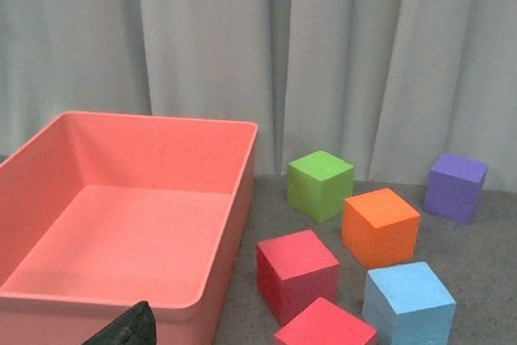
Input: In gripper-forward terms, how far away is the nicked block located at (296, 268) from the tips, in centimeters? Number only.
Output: 29.9
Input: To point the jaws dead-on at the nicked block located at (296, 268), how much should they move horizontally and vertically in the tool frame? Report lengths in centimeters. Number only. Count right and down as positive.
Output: (-2.8, 19.3)
